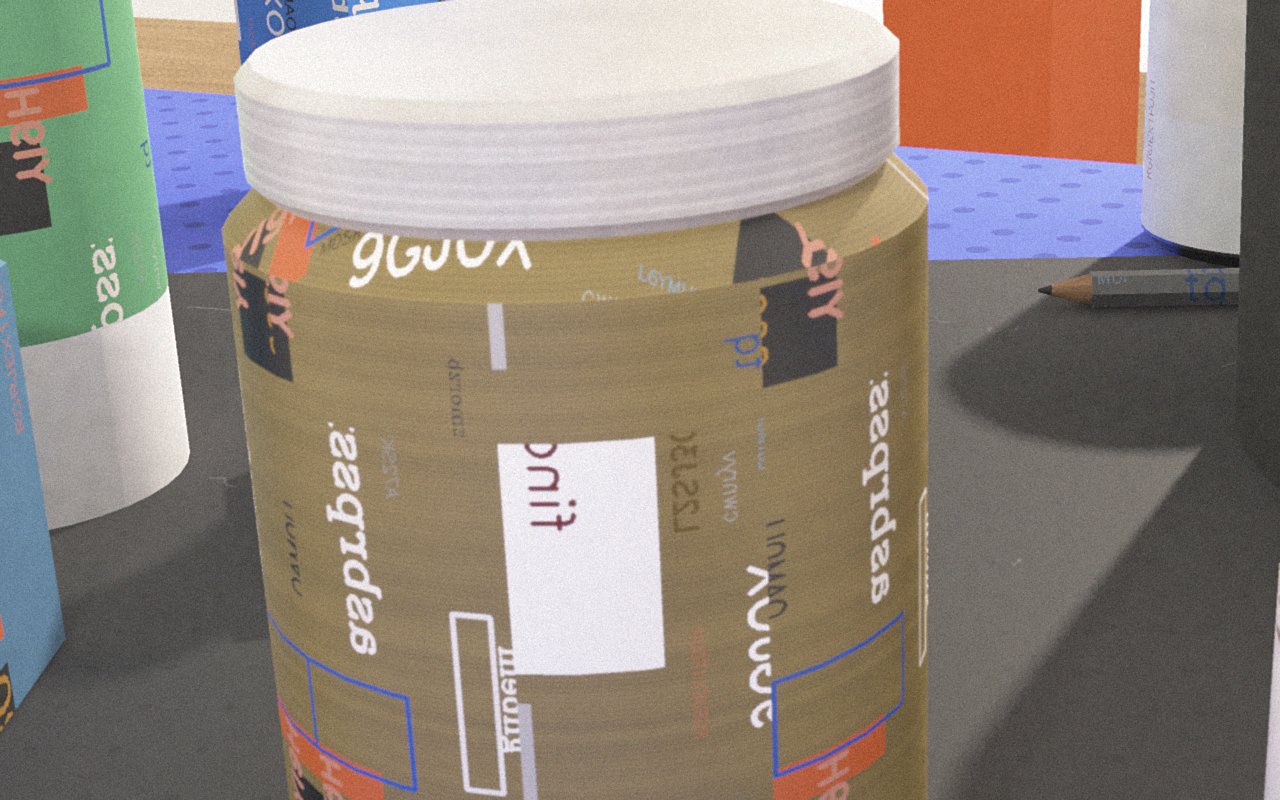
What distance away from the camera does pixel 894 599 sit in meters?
0.242

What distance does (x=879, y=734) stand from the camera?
244 mm

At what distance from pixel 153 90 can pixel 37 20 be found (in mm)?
512

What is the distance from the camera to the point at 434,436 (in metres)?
0.216

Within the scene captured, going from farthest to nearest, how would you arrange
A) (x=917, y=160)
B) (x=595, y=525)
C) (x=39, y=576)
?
(x=917, y=160), (x=39, y=576), (x=595, y=525)

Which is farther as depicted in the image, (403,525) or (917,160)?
(917,160)

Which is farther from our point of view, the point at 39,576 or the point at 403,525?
the point at 39,576

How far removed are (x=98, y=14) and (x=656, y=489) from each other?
0.238 m

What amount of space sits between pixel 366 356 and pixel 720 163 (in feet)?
0.141

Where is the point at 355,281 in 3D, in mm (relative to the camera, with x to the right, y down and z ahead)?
(-30, -13, 216)

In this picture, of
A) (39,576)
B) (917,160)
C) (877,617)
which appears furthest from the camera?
(917,160)

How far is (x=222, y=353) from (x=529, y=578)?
328 mm

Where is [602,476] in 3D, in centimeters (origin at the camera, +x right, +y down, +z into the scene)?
(-0.4, 0.8, 21.5)

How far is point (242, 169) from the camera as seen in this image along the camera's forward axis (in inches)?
29.06

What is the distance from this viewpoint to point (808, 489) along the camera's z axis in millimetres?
225

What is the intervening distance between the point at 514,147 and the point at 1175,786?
0.162 meters

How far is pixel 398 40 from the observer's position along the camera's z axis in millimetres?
245

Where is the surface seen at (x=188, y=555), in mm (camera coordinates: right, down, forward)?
(-91, 31, 408)

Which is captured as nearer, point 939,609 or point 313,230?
point 313,230

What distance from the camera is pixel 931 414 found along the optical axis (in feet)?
1.523

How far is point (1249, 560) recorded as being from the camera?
1.255ft

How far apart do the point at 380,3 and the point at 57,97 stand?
9.65 inches

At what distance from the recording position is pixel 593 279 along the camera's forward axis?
21.0 cm
